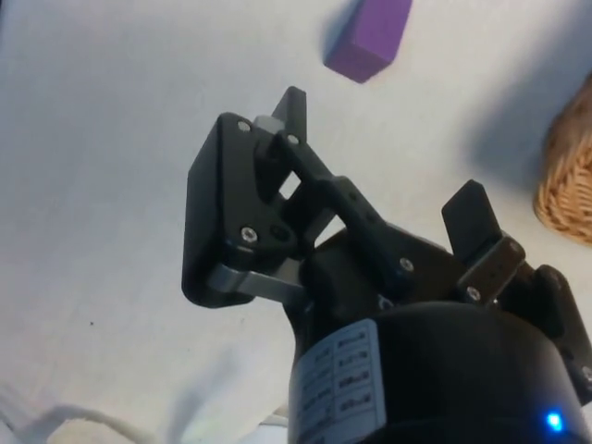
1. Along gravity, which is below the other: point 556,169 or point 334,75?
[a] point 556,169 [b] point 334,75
[b] point 334,75
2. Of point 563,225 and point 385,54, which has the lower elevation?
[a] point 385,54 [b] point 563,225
[a] point 385,54
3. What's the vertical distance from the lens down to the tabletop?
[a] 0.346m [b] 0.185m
[a] 0.346m
